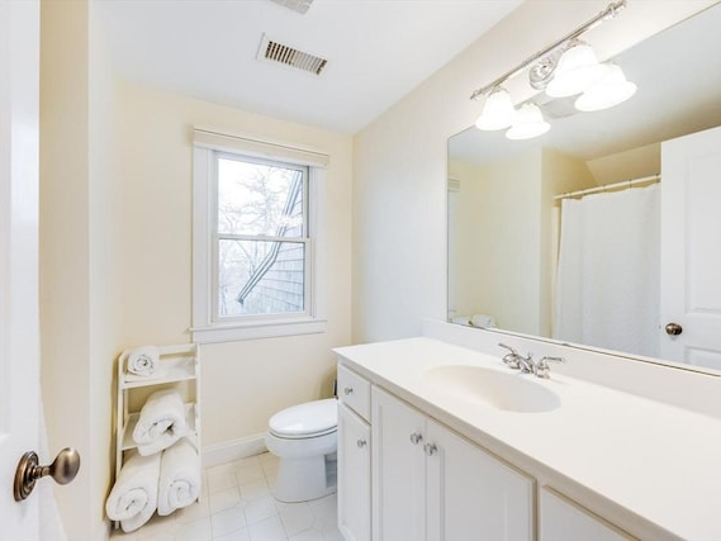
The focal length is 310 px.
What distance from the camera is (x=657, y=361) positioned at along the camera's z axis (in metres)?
0.95

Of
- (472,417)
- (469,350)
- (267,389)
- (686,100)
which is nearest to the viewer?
(472,417)

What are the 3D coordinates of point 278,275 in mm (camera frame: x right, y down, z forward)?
(-628, 38, 2335)

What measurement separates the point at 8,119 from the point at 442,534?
129 centimetres

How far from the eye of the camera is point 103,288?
1332mm

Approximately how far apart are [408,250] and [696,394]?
130cm

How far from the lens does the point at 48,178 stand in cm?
108

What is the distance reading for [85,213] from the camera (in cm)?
113

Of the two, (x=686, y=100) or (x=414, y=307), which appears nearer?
(x=686, y=100)

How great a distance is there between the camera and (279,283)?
234 cm

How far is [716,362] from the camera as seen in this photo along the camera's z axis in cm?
87

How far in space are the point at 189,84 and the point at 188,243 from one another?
0.93 metres

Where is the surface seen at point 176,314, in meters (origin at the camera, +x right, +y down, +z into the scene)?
(-1.15, 0.28, 1.90)

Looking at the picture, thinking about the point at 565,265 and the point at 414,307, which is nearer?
the point at 565,265

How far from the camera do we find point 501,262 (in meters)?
1.47

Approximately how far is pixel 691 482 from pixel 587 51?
1182 mm

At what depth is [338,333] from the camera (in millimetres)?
2469

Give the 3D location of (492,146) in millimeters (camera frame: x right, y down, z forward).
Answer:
(610, -580, 1490)

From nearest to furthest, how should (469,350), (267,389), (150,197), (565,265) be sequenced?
1. (565,265)
2. (469,350)
3. (150,197)
4. (267,389)

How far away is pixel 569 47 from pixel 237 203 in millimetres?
1916

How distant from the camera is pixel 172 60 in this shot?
1585 mm

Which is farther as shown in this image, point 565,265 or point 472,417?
point 565,265

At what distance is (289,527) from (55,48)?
222 cm
